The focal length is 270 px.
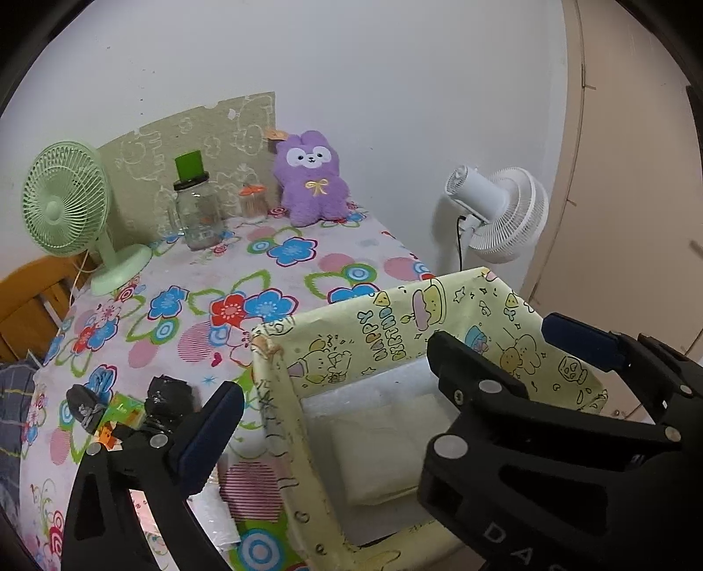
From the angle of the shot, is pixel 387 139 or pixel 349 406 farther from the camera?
pixel 387 139

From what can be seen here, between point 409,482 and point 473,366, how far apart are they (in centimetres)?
11.5

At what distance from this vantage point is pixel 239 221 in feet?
1.781

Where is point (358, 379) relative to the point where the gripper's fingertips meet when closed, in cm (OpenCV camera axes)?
(0.3, 2.7, 9.4)

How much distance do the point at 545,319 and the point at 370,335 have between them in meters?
0.122

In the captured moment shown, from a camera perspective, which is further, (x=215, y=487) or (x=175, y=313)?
(x=175, y=313)

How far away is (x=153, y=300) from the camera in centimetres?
34.4

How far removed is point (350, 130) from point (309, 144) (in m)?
0.130

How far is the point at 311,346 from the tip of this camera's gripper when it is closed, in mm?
61

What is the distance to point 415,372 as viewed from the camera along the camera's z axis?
0.241 m

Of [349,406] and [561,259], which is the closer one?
[349,406]

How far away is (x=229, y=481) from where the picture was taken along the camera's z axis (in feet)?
0.556

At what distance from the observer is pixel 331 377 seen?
20.9 centimetres

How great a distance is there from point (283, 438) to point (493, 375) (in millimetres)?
93

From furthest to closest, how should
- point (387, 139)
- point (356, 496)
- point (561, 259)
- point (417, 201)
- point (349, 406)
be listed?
1. point (561, 259)
2. point (417, 201)
3. point (387, 139)
4. point (349, 406)
5. point (356, 496)

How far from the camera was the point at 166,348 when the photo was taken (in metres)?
0.274

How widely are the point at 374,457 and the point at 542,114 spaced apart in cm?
115.9

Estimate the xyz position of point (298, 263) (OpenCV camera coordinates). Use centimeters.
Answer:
(-8.5, -6.6, 40.0)

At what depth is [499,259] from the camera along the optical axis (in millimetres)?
635

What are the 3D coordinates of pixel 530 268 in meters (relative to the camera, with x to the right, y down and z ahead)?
(0.833, -0.184, 1.083)

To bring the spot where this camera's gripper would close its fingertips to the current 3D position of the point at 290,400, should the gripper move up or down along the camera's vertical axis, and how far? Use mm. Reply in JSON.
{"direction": "down", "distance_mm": 27}

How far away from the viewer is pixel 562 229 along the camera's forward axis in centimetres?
84.5

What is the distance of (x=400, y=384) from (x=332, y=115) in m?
0.583

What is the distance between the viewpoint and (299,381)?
0.657ft

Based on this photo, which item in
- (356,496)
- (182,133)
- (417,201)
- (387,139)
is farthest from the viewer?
(417,201)

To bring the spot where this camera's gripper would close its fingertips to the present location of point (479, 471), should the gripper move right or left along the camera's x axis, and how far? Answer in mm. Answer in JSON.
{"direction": "right", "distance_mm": 25}

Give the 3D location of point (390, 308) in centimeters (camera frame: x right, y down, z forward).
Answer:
(2.5, 0.1, 19.2)
